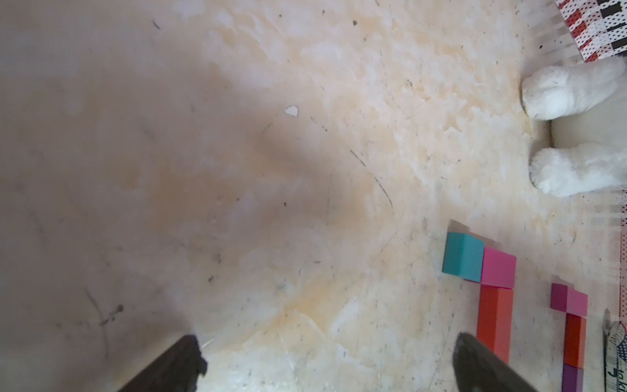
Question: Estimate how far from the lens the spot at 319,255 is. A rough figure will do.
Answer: 14cm

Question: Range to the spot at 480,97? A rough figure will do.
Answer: 24cm

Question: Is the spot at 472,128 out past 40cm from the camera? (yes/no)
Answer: No

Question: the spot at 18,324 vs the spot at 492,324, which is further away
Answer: The spot at 492,324

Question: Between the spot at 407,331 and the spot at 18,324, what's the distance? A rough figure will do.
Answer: 19cm

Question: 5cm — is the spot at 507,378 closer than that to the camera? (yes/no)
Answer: No

